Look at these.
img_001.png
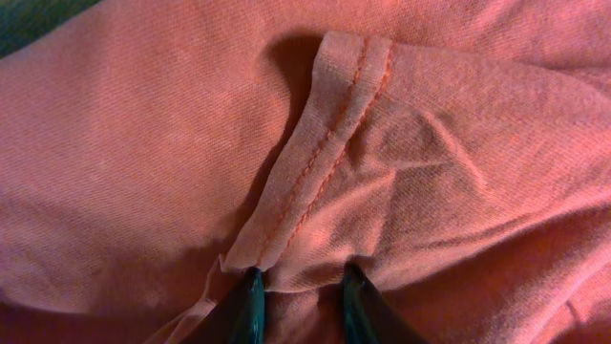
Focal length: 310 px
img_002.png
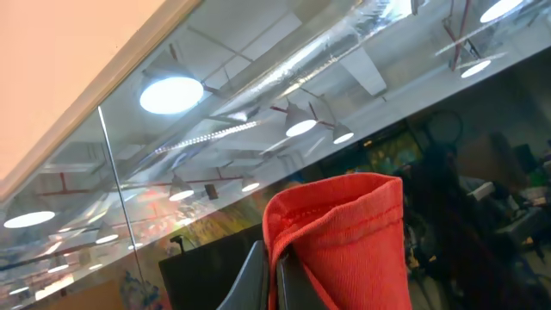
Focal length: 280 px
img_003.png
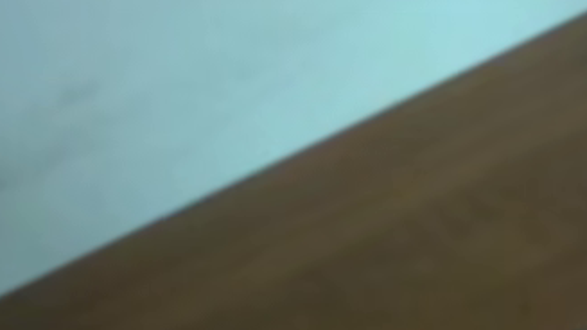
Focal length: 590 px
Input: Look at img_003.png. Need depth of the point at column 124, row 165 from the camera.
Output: The camera is 0.586 meters from the point at column 124, row 165.
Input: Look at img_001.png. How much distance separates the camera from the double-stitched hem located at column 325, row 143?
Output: Close to 0.084 meters.
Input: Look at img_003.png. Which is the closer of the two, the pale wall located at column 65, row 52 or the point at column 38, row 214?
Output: Pretty sure it's the pale wall located at column 65, row 52.
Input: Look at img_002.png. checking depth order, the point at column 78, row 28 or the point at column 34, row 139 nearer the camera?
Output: Should be the point at column 78, row 28.
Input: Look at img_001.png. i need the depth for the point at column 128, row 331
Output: About 0.102 meters.
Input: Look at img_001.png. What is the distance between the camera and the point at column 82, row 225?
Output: The camera is 0.091 meters from the point at column 82, row 225.
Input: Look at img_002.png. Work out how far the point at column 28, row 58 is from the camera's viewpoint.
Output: It's roughly 1.101 meters from the lens.
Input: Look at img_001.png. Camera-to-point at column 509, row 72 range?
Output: The depth is 0.080 meters.
